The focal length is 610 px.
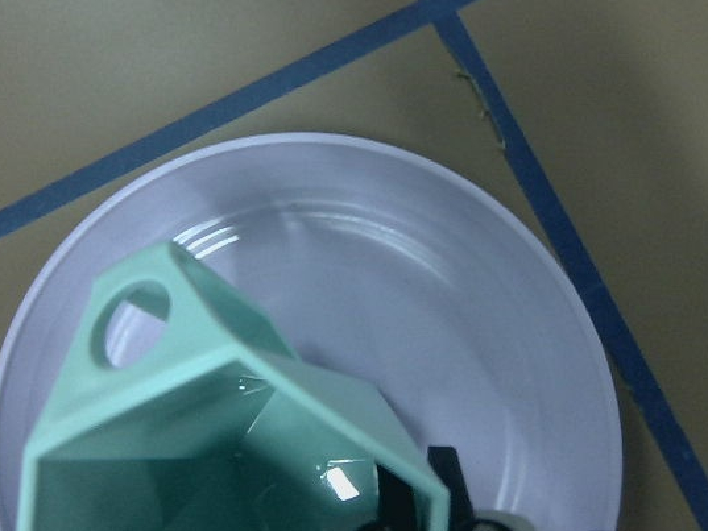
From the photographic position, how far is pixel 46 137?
23.5 cm

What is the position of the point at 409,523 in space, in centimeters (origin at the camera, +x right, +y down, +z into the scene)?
(1.1, 5.1, 12.0)

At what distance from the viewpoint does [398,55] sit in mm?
225

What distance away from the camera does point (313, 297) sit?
0.701ft

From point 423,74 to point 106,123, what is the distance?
0.12m

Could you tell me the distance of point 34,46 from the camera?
23.8 centimetres

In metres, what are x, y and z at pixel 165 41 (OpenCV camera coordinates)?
(-0.071, -0.085, 0.234)

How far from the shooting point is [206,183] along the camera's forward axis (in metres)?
0.20

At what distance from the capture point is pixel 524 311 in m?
0.20

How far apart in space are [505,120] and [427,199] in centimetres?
4.8

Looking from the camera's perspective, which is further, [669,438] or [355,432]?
[669,438]

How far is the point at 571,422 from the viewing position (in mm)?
193

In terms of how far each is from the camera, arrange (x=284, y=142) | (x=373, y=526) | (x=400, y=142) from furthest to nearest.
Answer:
(x=400, y=142) > (x=284, y=142) > (x=373, y=526)

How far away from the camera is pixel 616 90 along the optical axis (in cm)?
21.7

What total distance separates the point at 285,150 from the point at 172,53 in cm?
7.1

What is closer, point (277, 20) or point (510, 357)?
point (510, 357)

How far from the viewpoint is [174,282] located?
0.14 metres

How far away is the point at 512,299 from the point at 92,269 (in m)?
0.14

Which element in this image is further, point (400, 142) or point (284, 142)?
point (400, 142)

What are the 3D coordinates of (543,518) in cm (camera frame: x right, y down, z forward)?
(6.1, 8.2, 19.6)

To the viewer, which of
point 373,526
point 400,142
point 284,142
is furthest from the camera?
point 400,142

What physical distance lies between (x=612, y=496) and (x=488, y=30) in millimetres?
163

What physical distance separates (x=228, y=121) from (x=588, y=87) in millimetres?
132
